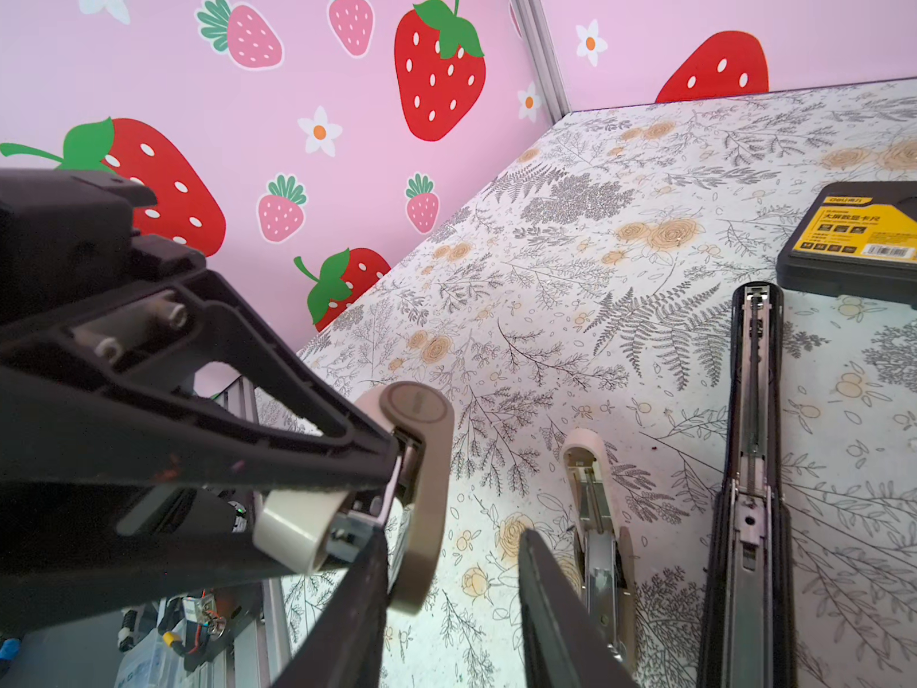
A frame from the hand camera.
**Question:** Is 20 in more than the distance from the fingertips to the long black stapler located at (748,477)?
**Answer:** yes

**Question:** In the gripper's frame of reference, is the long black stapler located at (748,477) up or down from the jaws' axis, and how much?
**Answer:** down 2.4 in

